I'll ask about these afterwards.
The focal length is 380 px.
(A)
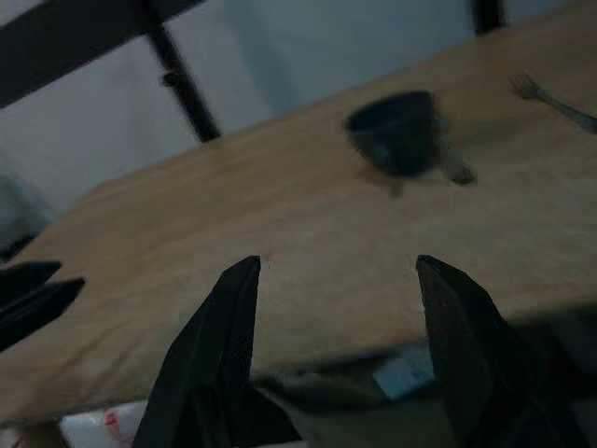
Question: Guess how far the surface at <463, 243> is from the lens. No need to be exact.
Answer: ~10 inches.

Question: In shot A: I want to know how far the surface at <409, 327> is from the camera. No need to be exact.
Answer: ~9 inches.

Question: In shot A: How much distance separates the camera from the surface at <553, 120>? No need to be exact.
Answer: ~14 inches.

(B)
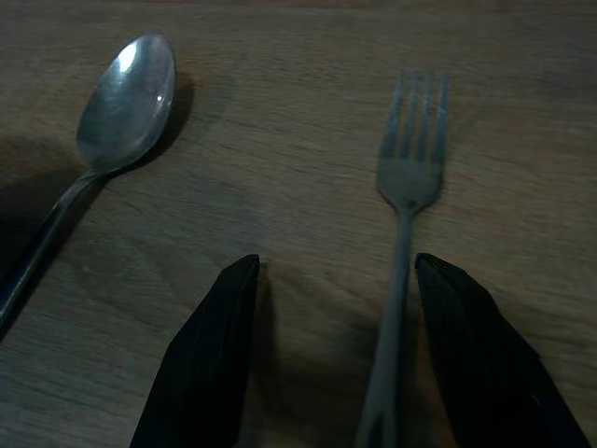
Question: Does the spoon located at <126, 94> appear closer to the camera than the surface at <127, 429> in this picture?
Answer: No.

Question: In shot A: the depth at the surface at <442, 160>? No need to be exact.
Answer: ~15 inches.

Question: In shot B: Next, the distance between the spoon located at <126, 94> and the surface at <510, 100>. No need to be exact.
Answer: ~6 inches.

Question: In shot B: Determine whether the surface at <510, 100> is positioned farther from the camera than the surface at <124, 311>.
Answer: Yes.

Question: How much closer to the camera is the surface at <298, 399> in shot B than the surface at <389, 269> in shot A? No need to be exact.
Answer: 7 inches.

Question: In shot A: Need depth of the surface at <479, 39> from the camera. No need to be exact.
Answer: ~28 inches.

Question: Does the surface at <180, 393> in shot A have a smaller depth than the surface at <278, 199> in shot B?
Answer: Yes.

